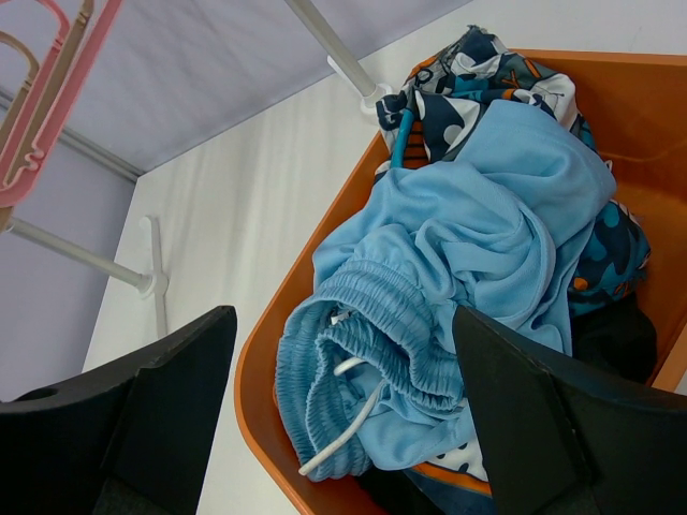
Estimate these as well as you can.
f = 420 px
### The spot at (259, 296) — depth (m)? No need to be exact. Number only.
0.63

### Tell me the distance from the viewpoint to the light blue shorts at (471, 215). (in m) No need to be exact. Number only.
0.28

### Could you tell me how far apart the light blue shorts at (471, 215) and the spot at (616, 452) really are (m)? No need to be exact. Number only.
0.23

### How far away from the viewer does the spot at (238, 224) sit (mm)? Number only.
733

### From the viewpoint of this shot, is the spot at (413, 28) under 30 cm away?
No.

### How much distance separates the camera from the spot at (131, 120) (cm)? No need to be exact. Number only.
90

